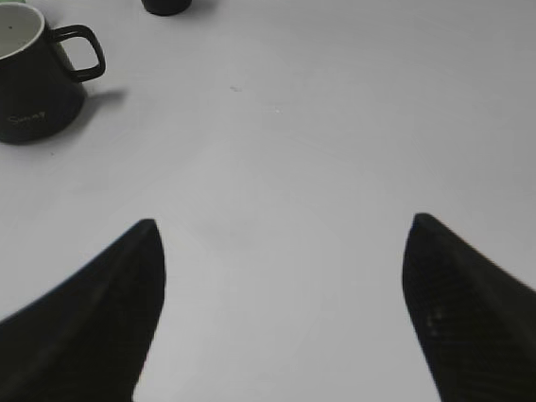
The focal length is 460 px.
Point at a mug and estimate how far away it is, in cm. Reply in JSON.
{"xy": [25, 90], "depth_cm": 36.6}
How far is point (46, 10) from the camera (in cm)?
53.4
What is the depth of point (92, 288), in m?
0.08
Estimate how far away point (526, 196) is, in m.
0.38
